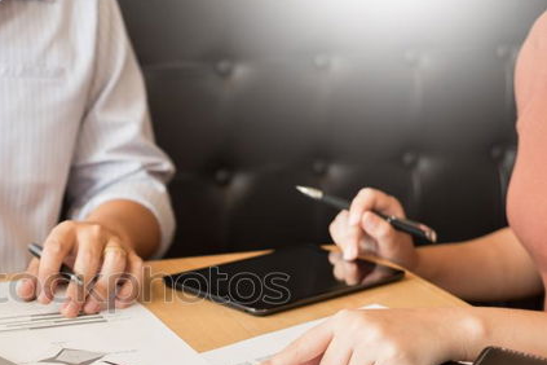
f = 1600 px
[request] From the image, estimate how long the tablet really is. Answer in m. Digits only.
[reply] 0.24
